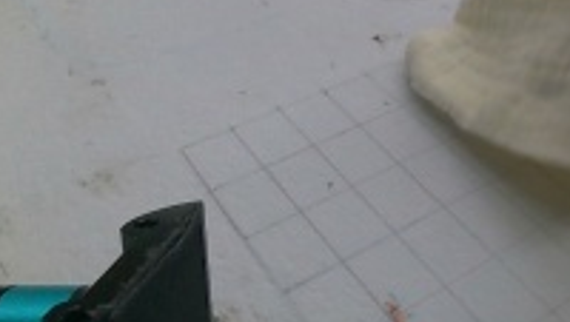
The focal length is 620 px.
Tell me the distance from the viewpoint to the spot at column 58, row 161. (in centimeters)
22.1 centimeters.
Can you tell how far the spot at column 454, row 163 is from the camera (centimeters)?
20.9 centimeters.
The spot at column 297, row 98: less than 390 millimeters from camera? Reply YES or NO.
YES.
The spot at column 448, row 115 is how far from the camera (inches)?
8.9 inches.
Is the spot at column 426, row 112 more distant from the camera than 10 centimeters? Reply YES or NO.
YES.
